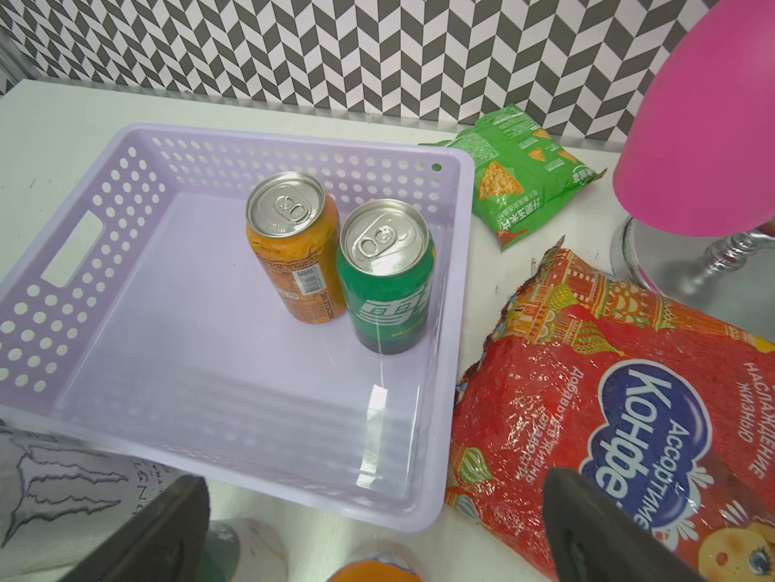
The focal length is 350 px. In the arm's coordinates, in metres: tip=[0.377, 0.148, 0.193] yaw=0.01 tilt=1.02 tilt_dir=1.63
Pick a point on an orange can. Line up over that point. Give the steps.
Orange can: pixel (291, 212)
Going straight down, the gripper lands at: (373, 499)
Offset right in the image ≈ -0.049 m
Offset up in the image ≈ 0.153 m
Image right, in the arm's axes = (cos(yaw), sin(yaw)) = (cos(0.01), sin(0.01)) = (1.000, 0.010)
Image up, in the arm's axes = (-sin(yaw), cos(yaw)) = (-0.010, 1.000)
Move = offset right × image right + offset up × image up = -0.049 × (1.000, 0.010) + 0.153 × (-0.010, 1.000) = (-0.051, 0.153) m
Goal = tip + move = (0.377, 0.148) + (-0.051, 0.153) = (0.326, 0.301) m
Length of the move = √((-0.051)² + 0.153²) = 0.161 m
Lined up before moving (within 0.02 m)? 0.161 ≥ 0.02, so no
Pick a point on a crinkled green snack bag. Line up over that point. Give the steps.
Crinkled green snack bag: pixel (530, 175)
Going straight down, the gripper lands at: (373, 499)
Offset right in the image ≈ 0.158 m
Offset up in the image ≈ 0.259 m
Image right, in the arm's axes = (cos(yaw), sin(yaw)) = (cos(0.01), sin(0.01)) = (1.000, 0.010)
Image up, in the arm's axes = (-sin(yaw), cos(yaw)) = (-0.010, 1.000)
Move = offset right × image right + offset up × image up = 0.158 × (1.000, 0.010) + 0.259 × (-0.010, 1.000) = (0.155, 0.261) m
Goal = tip + move = (0.377, 0.148) + (0.155, 0.261) = (0.532, 0.409) m
Length of the move = √(0.155² + 0.261²) = 0.304 m
Lined up before moving (within 0.02 m)? 0.304 ≥ 0.02, so no
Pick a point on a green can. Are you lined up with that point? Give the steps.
Green can: pixel (388, 245)
Going straight down, the gripper lands at: (373, 499)
Offset right in the image ≈ 0.013 m
Offset up in the image ≈ 0.125 m
Image right, in the arm's axes = (cos(yaw), sin(yaw)) = (cos(0.01), sin(0.01)) = (1.000, 0.010)
Image up, in the arm's axes = (-sin(yaw), cos(yaw)) = (-0.010, 1.000)
Move = offset right × image right + offset up × image up = 0.013 × (1.000, 0.010) + 0.125 × (-0.010, 1.000) = (0.012, 0.125) m
Goal = tip + move = (0.377, 0.148) + (0.012, 0.125) = (0.389, 0.273) m
Length of the move = √(0.012² + 0.125²) = 0.126 m
Lined up (within 0.02 m)? 0.126 ≥ 0.02, so no
